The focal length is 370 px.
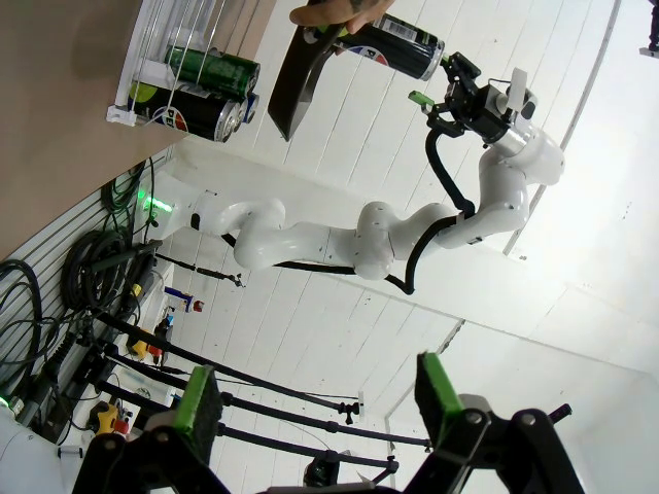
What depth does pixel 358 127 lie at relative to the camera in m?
2.005

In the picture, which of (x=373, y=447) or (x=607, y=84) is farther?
(x=373, y=447)

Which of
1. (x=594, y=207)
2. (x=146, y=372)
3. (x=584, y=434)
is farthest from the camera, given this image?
(x=584, y=434)

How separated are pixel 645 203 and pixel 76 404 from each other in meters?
3.519

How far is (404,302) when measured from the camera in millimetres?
2558

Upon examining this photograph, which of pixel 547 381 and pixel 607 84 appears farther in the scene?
pixel 547 381

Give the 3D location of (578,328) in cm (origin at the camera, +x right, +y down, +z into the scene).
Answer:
(220.1, 68.3, 269.4)

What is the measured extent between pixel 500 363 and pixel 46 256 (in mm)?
3227

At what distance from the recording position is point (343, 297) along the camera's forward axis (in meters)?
2.534

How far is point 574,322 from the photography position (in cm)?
265.9

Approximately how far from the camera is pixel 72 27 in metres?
0.233

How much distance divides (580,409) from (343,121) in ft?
13.258

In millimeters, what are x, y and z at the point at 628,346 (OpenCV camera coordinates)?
(3126, 989, 2851)

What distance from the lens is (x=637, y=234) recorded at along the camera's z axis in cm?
227.9

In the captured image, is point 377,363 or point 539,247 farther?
point 377,363

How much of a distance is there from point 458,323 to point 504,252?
2.140 feet

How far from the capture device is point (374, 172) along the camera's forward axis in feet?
6.973

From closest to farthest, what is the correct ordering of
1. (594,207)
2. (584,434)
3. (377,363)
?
(594,207) → (377,363) → (584,434)

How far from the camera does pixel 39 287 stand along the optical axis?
0.535 metres

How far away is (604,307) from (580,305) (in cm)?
33.7

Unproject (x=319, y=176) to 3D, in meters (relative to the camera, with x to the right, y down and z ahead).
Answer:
(-0.041, -0.431, 2.133)

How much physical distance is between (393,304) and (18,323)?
7.668 ft

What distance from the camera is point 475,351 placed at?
279.4 cm
